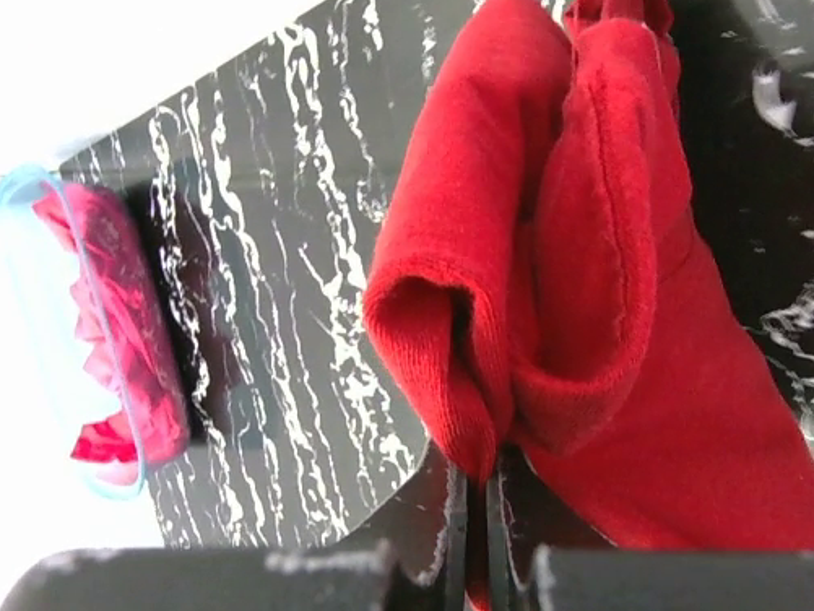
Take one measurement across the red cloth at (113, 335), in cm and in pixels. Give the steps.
Actual span ≈ 31.8 cm
Opposite edges: (91, 188), (136, 479)
Span in the image = sqrt((136 - 91)^2 + (479 - 188)^2) = 294 px
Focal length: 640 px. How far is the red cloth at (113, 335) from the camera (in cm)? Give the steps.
Depth = focal length * actual span / span in the image = 640 * 31.8 / 294 = 69.2 cm
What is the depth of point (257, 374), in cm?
59.3
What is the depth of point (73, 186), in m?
0.633
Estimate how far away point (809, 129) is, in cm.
26.3
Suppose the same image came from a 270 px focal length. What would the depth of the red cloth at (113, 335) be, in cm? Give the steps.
Depth = focal length * actual span / span in the image = 270 * 31.8 / 294 = 29.2 cm
